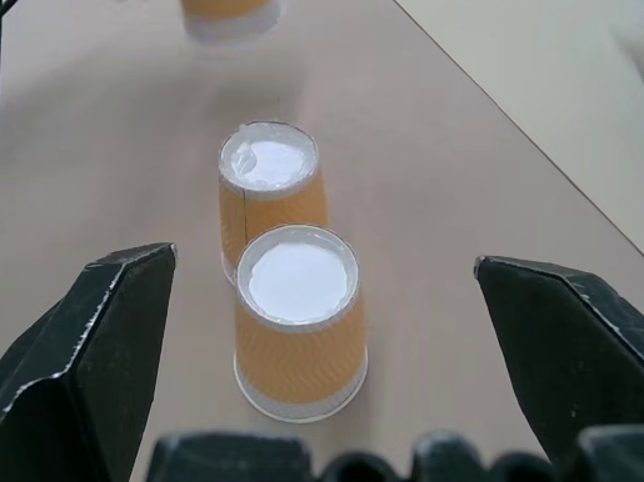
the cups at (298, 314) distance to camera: 192 mm.
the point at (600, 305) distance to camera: 72 mm.
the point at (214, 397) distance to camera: 251 mm.
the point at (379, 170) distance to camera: 360 mm.
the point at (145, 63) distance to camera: 424 mm.
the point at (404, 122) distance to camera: 394 mm.
